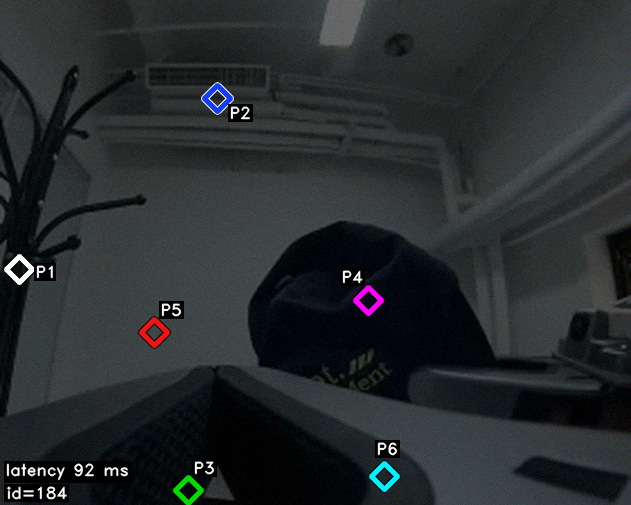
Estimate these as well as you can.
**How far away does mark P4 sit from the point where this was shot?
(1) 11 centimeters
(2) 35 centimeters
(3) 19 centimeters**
3

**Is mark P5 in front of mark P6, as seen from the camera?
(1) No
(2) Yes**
1

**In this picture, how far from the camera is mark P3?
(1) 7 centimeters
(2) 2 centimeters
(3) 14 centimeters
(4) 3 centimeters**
1

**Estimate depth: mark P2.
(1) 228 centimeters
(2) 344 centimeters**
1

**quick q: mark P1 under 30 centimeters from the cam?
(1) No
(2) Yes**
1

